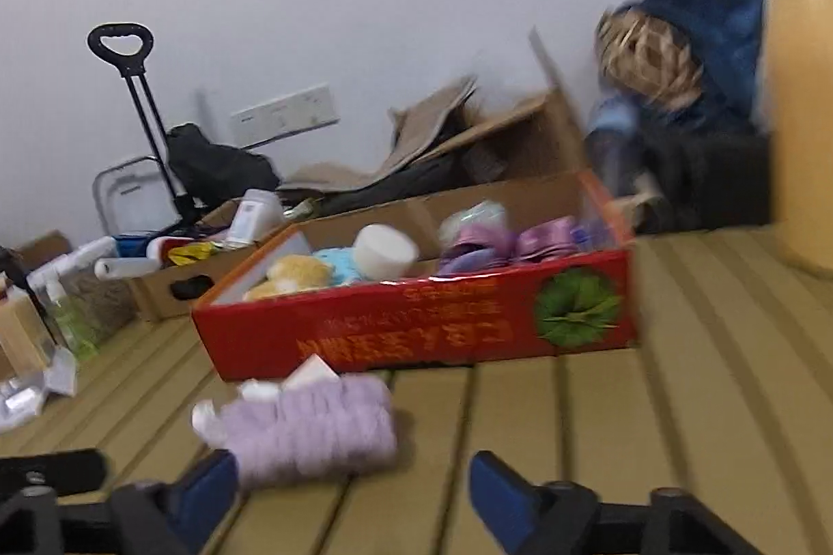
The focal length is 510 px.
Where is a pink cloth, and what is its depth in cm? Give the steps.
Location: (326, 427)
Endpoints: (293, 389), (306, 479)
Apparent size = √((306 - 293)² + (479 - 389)²) = 91 px
Physical size ≈ 5.2 cm
Distance = focal length · physical size / apparent size = 510 · 5.2 / 91 = 29.1 cm
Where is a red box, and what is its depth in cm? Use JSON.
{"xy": [516, 310], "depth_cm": 30.5}
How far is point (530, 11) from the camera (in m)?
0.80
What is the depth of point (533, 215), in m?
0.48
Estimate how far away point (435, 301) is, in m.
0.32
